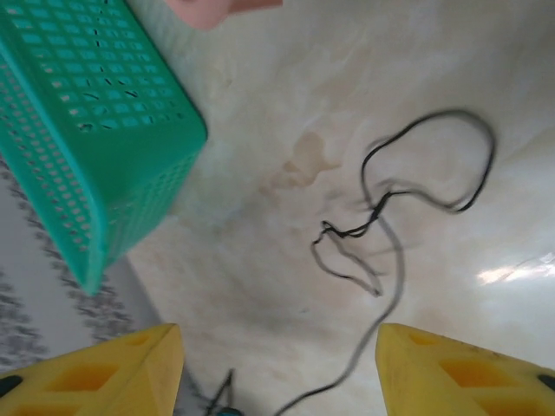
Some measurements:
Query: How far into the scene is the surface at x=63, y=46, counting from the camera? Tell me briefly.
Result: Estimated at 20.5 centimeters.
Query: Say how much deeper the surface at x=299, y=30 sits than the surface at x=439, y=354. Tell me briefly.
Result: About 9.8 centimeters.
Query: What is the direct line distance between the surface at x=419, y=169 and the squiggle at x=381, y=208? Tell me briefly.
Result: roughly 3.1 centimeters
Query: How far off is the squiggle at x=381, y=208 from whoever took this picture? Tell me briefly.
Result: About 17.8 centimeters.
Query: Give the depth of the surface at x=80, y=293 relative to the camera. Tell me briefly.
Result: I'd say 61.3 centimeters.
